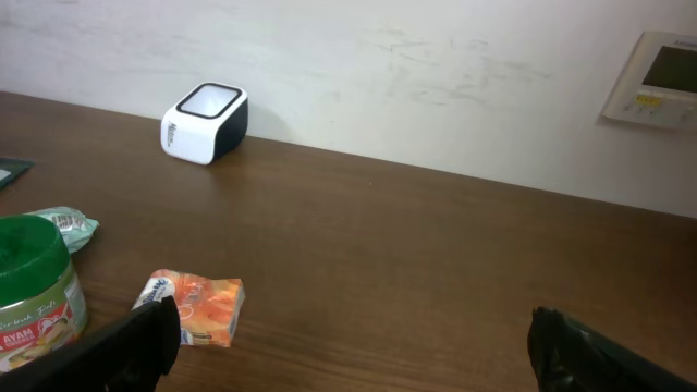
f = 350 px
Query: How much further along its pointing direction must the tool tip go to reach the level of the packet seen at (209, 299)?
A) 273 millimetres
B) 989 millimetres
C) 519 millimetres
D) 143 millimetres
Result: D
Query: How far does the green jar sit from the gripper fingertips?
A) 159 millimetres
B) 223 millimetres
Result: B
Query: Quick one: is the packet seen at (209, 299) leftward of the tool tip?
A) No
B) Yes
Result: B
